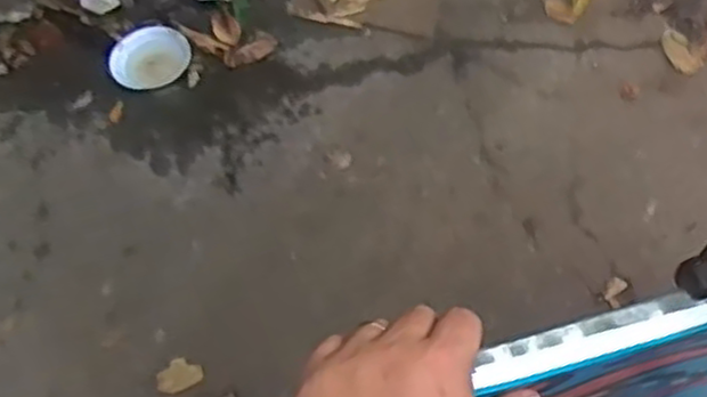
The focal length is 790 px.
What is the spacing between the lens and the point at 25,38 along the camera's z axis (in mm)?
1729

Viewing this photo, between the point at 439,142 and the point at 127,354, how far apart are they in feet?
2.132

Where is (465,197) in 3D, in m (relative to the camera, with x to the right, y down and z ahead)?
(0.209, -0.001, 1.458)

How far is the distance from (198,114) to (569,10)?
0.782 m

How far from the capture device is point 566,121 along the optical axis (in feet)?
4.992

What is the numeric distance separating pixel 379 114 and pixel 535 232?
389 mm

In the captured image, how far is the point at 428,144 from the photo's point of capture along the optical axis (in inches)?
60.63

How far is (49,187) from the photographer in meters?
1.601

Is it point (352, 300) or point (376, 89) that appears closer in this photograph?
point (352, 300)

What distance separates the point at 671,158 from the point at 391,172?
542 millimetres

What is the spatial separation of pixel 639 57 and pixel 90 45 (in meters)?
1.090

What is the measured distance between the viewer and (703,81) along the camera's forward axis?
1.522 meters

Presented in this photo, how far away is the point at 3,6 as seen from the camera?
177.9 centimetres

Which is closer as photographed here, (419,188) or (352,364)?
(352,364)

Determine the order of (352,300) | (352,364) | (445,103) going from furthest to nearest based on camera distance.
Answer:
(445,103) > (352,300) > (352,364)

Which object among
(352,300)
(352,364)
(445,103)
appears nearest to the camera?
(352,364)

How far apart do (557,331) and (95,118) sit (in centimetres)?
137.1

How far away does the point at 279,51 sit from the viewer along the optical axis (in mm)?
1656

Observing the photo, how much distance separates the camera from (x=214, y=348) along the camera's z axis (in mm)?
1430

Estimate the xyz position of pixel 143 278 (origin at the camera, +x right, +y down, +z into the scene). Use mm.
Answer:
(-349, 138, 1500)

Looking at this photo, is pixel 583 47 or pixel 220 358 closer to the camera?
pixel 220 358

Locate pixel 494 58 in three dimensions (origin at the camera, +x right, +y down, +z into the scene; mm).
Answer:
(290, -289, 1611)

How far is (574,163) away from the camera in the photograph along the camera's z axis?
4.854 feet
